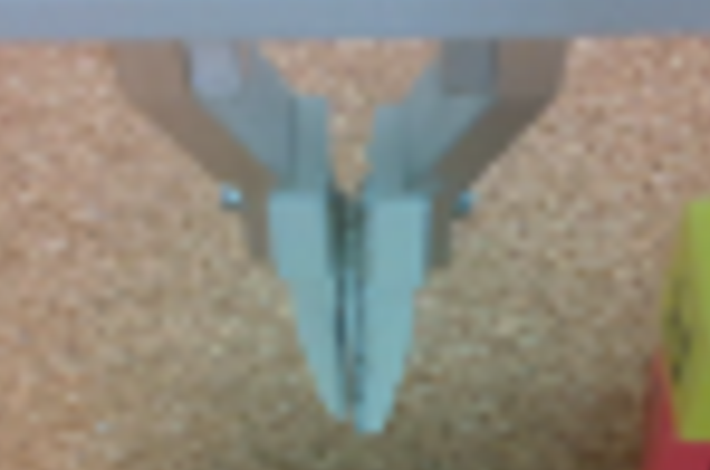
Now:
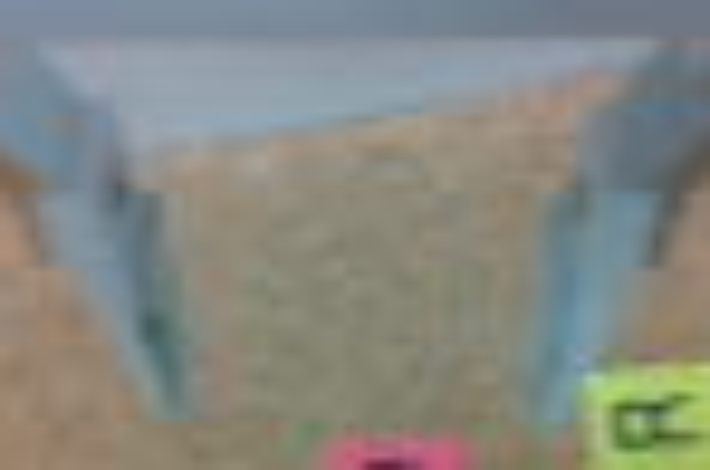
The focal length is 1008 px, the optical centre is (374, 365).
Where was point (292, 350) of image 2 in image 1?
[563, 185]
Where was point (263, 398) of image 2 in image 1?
[532, 238]
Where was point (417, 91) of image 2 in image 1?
out of view
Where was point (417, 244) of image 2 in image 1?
out of view
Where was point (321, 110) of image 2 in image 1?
out of view
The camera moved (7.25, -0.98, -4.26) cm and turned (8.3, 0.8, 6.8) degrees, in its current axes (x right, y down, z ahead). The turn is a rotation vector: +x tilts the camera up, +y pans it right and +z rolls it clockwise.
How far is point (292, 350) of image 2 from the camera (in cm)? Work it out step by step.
In image 1: (563, 185)
Lens distortion: small
With the camera's turn undone = (563, 185) rotated by (-8.3, -0.8, -6.8) degrees = (532, 313)
Disparity in x = 532 - 292 = 240 px
Pixels from centre = 532 - 374 = 158 px
Depth = (focal length * move right - pixels from centre * move ahead) / disparity = (1008 * 7.25 - 158 * (-4.26)) / 240 = (7308 - (-673.08)) / 240 = 7981.08 / 240 = 33.3 cm
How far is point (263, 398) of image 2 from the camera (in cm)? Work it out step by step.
In image 1: (532, 238)
Lens distortion: small
With the camera's turn undone = (532, 238) rotated by (-8.3, -0.8, -6.8) degrees = (509, 368)
Disparity in x = 509 - 263 = 246 px
Pixels from centre = 509 - 374 = 135 px
Depth = (focal length * move right - pixels from centre * move ahead) / disparity = (1008 * 7.25 - 135 * (-4.26)) / 246 = (7308 - (-575.1)) / 246 = 7883.1 / 246 = 32.0 cm
